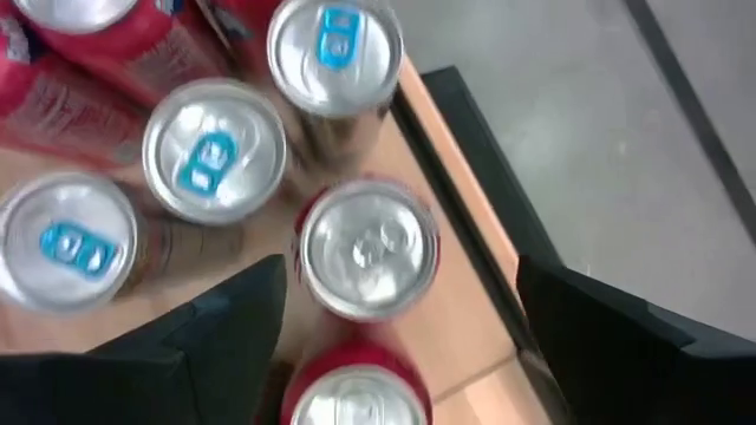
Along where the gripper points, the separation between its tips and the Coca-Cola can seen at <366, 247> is 4.3 cm.
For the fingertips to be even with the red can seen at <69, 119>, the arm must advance 9.7 cm.
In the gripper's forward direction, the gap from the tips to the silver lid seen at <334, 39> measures 6.5 cm.
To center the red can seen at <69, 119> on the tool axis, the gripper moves 16.5 cm left and 3.0 cm up.
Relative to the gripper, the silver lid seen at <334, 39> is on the left.
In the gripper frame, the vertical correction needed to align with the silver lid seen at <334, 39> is 6.5 cm up.
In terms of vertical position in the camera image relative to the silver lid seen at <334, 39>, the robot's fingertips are further down.
